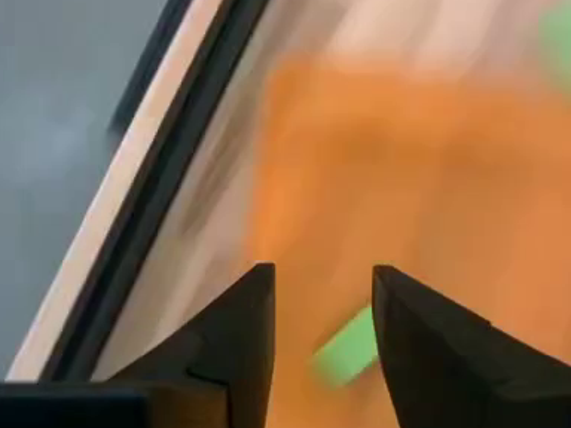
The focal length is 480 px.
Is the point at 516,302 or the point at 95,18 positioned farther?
the point at 95,18

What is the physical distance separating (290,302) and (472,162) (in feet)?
0.411

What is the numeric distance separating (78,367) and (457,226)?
21.2cm

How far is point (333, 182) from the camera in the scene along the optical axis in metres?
0.264

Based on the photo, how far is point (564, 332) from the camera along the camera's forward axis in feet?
0.835

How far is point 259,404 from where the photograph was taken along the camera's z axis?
0.277 ft

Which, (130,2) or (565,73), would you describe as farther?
(130,2)

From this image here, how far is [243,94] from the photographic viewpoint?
270 millimetres

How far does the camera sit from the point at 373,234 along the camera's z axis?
0.261 meters

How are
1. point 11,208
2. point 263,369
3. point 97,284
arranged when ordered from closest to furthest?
point 263,369 → point 97,284 → point 11,208

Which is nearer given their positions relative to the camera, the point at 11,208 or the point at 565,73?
the point at 565,73

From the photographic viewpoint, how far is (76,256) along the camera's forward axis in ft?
0.826

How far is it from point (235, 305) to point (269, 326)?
11 millimetres

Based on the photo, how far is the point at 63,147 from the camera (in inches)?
48.10

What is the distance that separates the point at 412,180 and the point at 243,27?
0.128 metres

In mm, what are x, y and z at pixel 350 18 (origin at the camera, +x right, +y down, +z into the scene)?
(37, -113, 275)

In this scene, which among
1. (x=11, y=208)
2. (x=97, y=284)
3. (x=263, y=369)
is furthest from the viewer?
(x=11, y=208)

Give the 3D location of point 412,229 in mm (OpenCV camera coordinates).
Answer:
(69, 8, 261)

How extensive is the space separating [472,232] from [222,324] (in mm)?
215

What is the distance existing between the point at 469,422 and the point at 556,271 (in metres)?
0.228

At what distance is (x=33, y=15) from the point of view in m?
1.255

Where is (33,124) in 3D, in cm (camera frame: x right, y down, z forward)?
(-65.4, -23.4, 122.9)

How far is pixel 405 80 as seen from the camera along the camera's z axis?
0.886 ft
